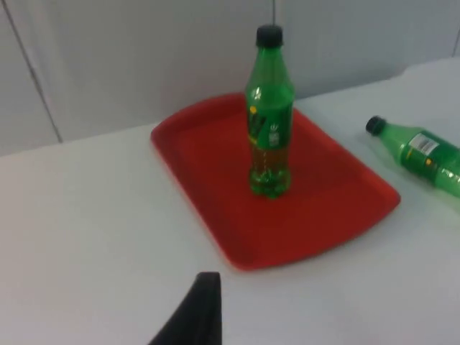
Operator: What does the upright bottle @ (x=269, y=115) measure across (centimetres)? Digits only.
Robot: 5.5
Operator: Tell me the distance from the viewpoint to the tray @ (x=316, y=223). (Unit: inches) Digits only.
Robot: 22.9
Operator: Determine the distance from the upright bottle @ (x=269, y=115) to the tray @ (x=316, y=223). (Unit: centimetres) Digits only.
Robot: 16.2
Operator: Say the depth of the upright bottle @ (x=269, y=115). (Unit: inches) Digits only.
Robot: 20.5
